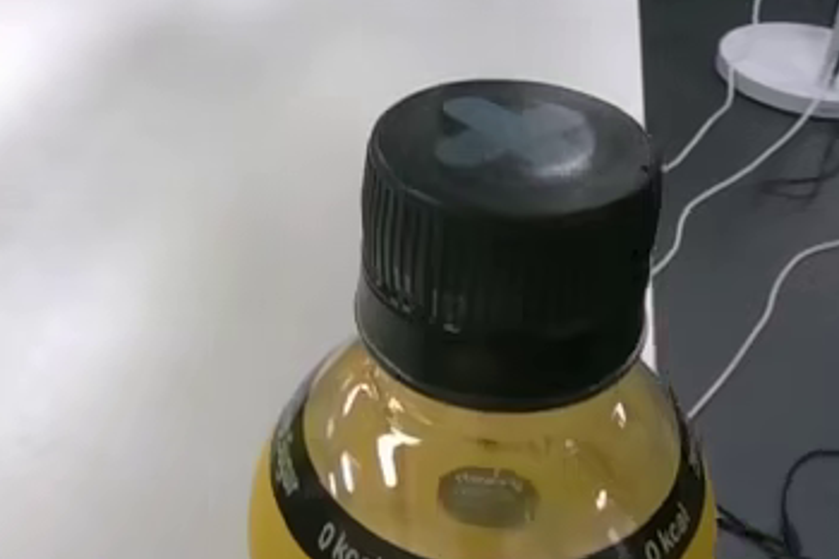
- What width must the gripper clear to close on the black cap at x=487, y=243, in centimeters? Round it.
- 3 centimeters.
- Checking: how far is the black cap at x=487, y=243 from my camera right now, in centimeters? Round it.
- 9 centimeters.
